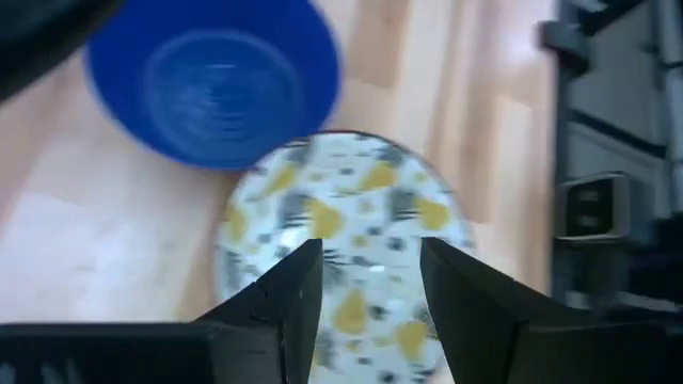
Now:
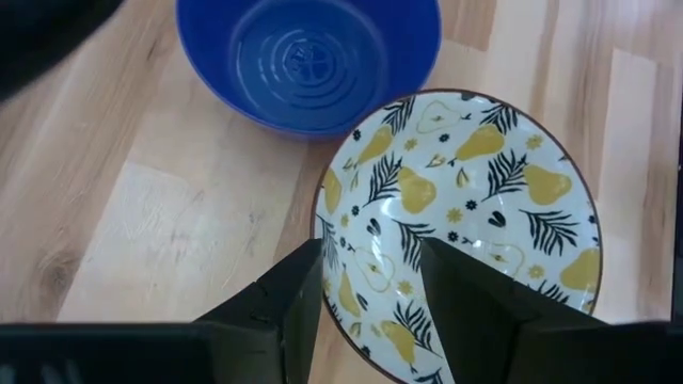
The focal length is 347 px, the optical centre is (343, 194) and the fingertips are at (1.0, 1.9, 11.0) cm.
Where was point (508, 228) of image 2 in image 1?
[405, 252]
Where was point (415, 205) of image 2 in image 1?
[324, 232]
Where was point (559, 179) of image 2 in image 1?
[443, 209]
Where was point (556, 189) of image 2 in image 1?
[441, 217]
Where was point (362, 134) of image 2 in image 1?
[265, 169]
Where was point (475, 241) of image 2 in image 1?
[377, 264]
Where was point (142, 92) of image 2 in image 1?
[46, 122]
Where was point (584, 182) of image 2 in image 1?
[463, 212]
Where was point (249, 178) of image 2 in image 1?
[160, 209]
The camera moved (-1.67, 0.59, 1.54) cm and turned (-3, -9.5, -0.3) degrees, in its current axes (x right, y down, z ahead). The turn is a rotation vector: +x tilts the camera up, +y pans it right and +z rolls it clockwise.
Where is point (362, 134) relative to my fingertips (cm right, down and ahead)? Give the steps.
Same point in image 1: (265, 169)
Lens distortion: small
Without the rotation = (265, 169) rotated by (3, 9.5, 0.3) degrees = (324, 151)
Shift in x = 324 − 362 = -38 px
Pixels from centre = 324 − 343 = -19 px
Depth = (focal length × move right − pixels from centre × move ahead) / shift = (347 × (-1.67) − (-19) × 1.54) / (-38) = (-579.49 − (-29.26)) / (-38) = -550.23 / (-38) = 14.5 cm
Right of the camera = (x − centre x) × depth / focal length = (362 − 343) × 14.5 / 347 = 0.8 cm
Down from the camera = (y − centre y) × depth / focal length = (134 − 194) × 14.5 / 347 = -2.5 cm
Offset = (right, down, depth) − fingertips = (0.8, -2.5, 14.5) − (1.0, 1.9, 11.0) = (-0.2, -4.4, 3.5) cm
If I closed now, would that point be between the fingertips? no
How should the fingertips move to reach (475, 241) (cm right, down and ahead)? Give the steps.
Same point in image 1: (377, 264)
Lens distortion: small
Without the rotation = (377, 264) rotated by (3, 9.5, 0.3) degrees = (436, 247)
Shift in x = 436 − 475 = -39 px
Pixels from centre = 436 − 343 = 93 px
Depth = (focal length × move right − pixels from centre × move ahead) / shift = (347 × (-1.67) − 93 × 1.54) / (-39) = (-579.49 − 143.22) / (-39) = -722.71 / (-39) = 18.5 cm
Right of the camera = (x − centre x) × depth / focal length = (475 − 343) × 18.5 / 347 = 7.0 cm
Down from the camera = (y − centre y) × depth / focal length = (241 − 194) × 18.5 / 347 = 2.5 cm
Offset = (right, down, depth) − fingertips = (7.0, 2.5, 18.5) − (1.0, 1.9, 11.0) = (6.0, 0.6, 7.5) cm
If I closed now, would that point be between the fingertips? no
